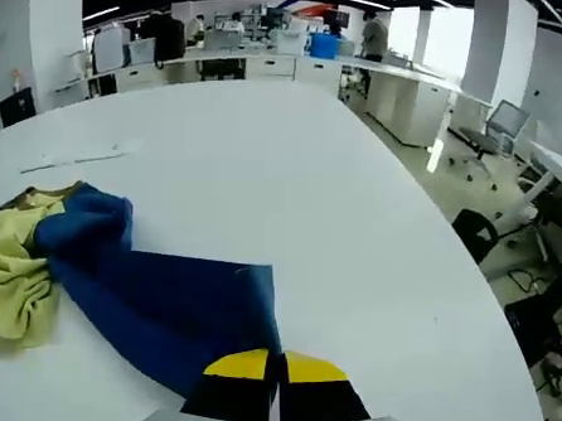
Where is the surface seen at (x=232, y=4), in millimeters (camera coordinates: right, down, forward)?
(-1001, -4540, 4487)

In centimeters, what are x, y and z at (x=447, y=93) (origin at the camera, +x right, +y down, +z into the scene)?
(172.6, -122.4, 217.6)

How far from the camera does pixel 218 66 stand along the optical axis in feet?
9.301

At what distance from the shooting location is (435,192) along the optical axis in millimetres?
1864

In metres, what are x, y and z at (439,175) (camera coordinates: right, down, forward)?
(1.423, -0.326, 2.091)

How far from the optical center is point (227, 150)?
0.393 m

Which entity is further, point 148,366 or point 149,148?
point 149,148

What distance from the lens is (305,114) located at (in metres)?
0.558

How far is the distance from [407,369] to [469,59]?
416.9 cm

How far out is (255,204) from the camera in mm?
286

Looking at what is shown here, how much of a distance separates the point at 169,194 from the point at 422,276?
0.284m

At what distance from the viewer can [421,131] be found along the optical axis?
245.8cm

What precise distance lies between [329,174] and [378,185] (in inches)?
2.64

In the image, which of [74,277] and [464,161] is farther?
[464,161]

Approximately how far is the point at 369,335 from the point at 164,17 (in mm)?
2511

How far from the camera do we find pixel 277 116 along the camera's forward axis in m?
0.533

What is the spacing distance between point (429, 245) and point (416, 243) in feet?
0.052

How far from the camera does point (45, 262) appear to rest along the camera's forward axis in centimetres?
17.5

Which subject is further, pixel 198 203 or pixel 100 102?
pixel 100 102

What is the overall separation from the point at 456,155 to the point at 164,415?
3270 millimetres

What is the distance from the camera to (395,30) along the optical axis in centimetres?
408.5

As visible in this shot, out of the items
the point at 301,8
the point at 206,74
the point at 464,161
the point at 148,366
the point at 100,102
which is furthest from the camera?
the point at 301,8

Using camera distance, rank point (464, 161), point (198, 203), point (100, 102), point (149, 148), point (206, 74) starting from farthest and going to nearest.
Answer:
point (206, 74), point (464, 161), point (100, 102), point (149, 148), point (198, 203)
